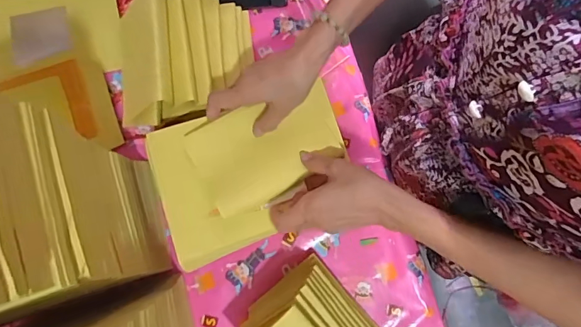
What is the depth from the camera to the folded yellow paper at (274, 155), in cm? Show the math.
Edges: (200, 177), (337, 124)
True size parallel to the image plane ≈ 17.7 cm
Apparent size = √((337 - 200)² + (177 - 124)²) = 147 px
Focal length ≈ 410 px
Distance = focal length · true size / apparent size = 410 · 17.7 / 147 = 49.4 cm
